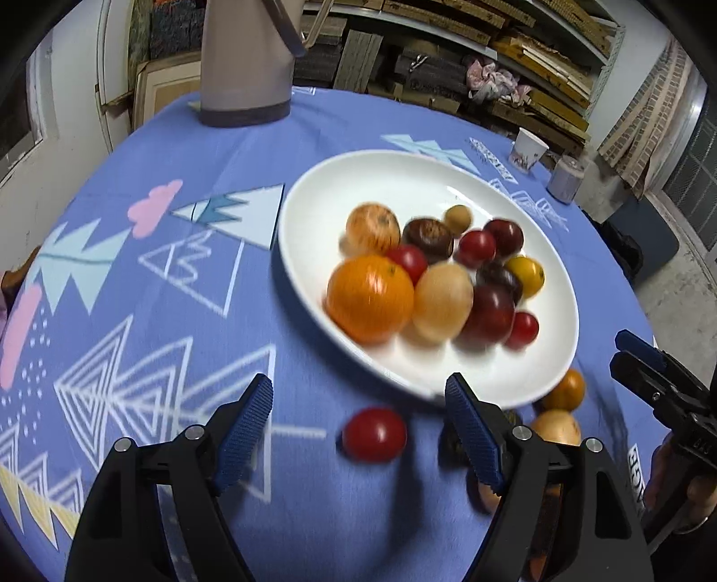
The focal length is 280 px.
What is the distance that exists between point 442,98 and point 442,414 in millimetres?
1479

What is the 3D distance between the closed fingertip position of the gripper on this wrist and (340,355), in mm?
34

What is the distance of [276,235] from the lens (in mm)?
205

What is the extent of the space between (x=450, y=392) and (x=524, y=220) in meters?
0.235

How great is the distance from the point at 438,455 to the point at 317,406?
0.076 metres

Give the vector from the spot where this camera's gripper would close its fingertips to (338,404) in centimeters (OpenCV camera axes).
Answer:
(-1.1, 2.1, 1.4)

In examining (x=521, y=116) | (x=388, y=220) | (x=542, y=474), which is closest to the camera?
(x=542, y=474)

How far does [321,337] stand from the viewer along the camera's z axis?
16.6 cm

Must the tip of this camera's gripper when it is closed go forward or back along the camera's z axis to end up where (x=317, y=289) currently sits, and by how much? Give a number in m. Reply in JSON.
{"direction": "forward", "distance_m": 0.030}

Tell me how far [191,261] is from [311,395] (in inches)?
5.21

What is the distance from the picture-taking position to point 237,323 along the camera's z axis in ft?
0.518

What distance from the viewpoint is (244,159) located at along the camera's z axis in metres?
0.264

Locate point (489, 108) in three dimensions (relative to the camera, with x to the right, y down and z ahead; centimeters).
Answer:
(64.4, -97.9, 100.2)

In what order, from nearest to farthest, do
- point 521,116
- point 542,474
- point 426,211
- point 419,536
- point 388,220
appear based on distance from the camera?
point 542,474
point 419,536
point 388,220
point 426,211
point 521,116

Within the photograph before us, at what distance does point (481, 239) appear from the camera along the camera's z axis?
20.2 centimetres

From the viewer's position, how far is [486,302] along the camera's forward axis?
0.153 metres

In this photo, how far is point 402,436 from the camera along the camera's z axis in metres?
0.121

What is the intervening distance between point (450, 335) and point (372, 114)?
0.460 metres

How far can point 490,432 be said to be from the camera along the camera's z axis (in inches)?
2.87

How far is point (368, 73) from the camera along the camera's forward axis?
0.985 m

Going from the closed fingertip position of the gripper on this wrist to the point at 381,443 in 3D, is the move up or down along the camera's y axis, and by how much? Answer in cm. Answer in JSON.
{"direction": "down", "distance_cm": 3.0}

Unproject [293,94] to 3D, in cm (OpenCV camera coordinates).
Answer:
(-13.3, -42.4, 42.4)

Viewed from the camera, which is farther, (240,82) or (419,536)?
(240,82)

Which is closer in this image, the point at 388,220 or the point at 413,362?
the point at 413,362

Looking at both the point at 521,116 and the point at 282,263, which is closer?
the point at 282,263

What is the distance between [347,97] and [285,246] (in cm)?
50.8

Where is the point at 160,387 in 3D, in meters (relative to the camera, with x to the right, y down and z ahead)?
(-0.115, 0.047, 0.123)
